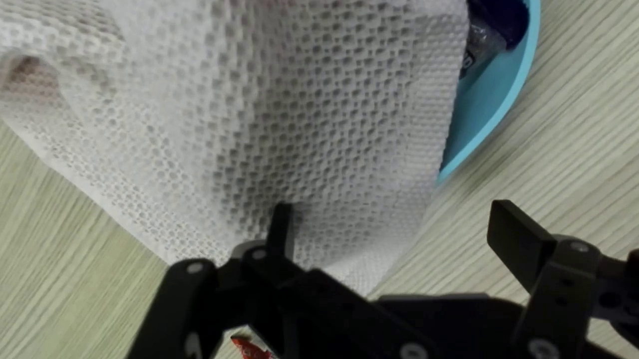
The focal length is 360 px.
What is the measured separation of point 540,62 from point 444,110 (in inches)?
2.49

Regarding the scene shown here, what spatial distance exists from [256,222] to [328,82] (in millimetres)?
63

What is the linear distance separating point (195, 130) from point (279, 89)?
0.031 m

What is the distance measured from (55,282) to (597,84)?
345 millimetres

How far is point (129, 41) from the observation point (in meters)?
0.113

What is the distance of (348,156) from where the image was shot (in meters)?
0.150

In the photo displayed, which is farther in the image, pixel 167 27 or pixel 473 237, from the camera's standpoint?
pixel 473 237

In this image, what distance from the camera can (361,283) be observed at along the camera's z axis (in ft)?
0.633

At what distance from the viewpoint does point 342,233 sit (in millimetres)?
165

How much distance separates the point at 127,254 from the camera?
0.778ft

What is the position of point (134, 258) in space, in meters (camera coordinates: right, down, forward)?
(-0.123, 0.054, 0.238)

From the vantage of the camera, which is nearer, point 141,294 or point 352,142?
point 352,142

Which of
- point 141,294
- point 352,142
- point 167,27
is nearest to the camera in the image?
point 167,27

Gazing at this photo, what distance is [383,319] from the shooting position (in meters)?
0.078

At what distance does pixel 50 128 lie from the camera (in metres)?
0.215

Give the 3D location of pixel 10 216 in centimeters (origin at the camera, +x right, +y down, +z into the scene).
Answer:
(-20.6, 2.7, 24.0)

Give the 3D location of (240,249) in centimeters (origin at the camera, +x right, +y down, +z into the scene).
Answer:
(-2.7, 2.5, 12.2)

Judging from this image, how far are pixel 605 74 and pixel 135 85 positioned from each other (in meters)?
0.209

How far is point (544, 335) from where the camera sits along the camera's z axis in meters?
0.073

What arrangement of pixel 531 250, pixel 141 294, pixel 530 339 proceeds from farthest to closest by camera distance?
1. pixel 141 294
2. pixel 531 250
3. pixel 530 339

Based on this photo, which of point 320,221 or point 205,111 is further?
point 320,221

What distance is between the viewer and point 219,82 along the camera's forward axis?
109 mm

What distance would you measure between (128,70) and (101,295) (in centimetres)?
18.0
